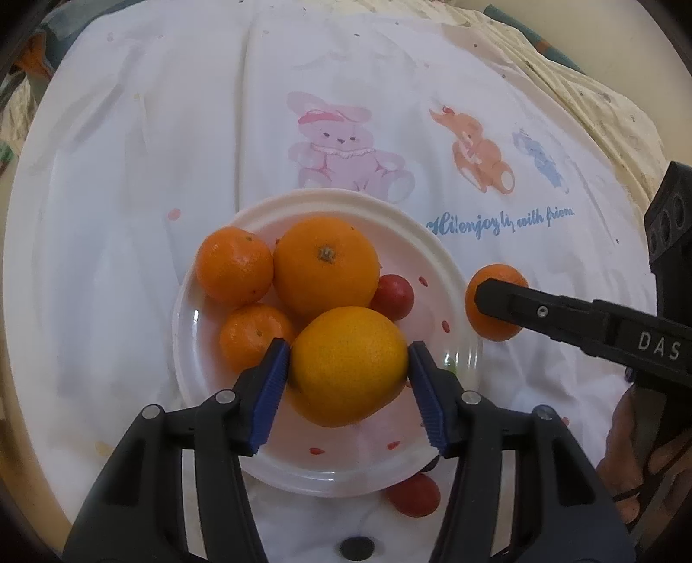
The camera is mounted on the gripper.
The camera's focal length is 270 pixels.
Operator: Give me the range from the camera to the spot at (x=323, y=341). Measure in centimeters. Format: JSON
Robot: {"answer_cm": 10.3}
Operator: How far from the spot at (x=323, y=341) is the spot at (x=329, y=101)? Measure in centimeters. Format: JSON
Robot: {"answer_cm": 25.7}
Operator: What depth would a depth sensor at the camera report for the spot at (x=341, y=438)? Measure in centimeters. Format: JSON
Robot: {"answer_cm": 14.5}
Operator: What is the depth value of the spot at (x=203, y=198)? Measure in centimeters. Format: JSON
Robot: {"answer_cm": 17.1}
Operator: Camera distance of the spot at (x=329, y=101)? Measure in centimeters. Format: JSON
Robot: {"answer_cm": 24.3}
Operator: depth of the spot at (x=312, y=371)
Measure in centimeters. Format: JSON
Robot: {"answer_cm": 9.8}
